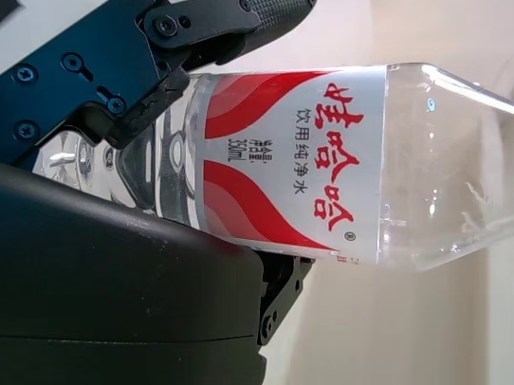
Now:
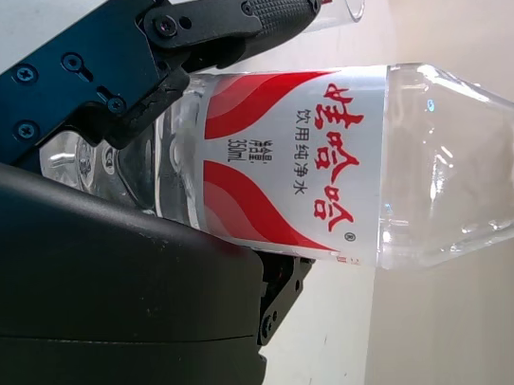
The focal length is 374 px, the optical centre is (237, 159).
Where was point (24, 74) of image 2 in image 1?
on the gripper
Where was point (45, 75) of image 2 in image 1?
on the gripper
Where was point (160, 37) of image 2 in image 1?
on the gripper
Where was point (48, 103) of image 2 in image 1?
on the gripper
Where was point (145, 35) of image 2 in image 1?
on the gripper
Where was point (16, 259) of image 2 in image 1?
on the gripper
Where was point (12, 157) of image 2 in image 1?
on the gripper
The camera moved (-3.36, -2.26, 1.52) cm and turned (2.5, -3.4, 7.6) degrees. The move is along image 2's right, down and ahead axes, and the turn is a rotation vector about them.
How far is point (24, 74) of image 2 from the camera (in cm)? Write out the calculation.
In image 1: it moves with the camera, so can't triangulate
Depth: about 6.8 cm
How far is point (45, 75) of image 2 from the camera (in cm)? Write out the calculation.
In image 1: it moves with the camera, so can't triangulate
Depth: about 6.9 cm
